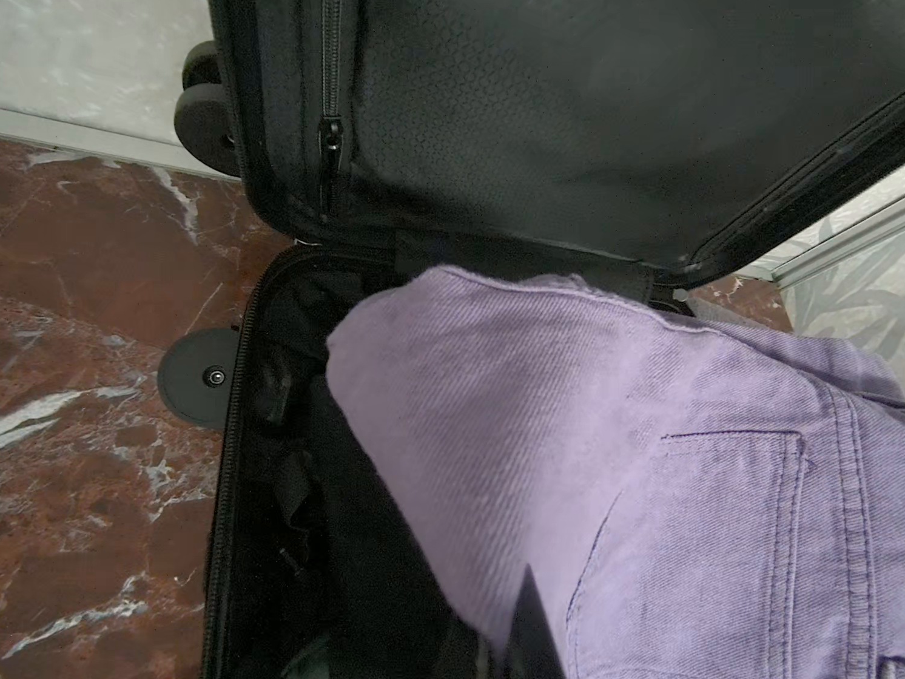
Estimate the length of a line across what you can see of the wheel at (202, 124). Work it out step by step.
Actual span: about 4.5 cm
Edges: (196, 84), (209, 166)
Span in pixels = sqrt((209 - 196)^2 + (166 - 84)^2) = 83 px
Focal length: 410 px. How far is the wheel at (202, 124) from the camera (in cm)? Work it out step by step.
Distance = focal length * actual span / span in pixels = 410 * 4.5 / 83 = 22.2 cm
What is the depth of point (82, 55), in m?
0.28
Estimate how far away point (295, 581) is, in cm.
23.2
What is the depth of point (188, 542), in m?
0.25
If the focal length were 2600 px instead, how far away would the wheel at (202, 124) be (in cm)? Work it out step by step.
Distance = focal length * actual span / span in pixels = 2600 * 4.5 / 83 = 141.0 cm
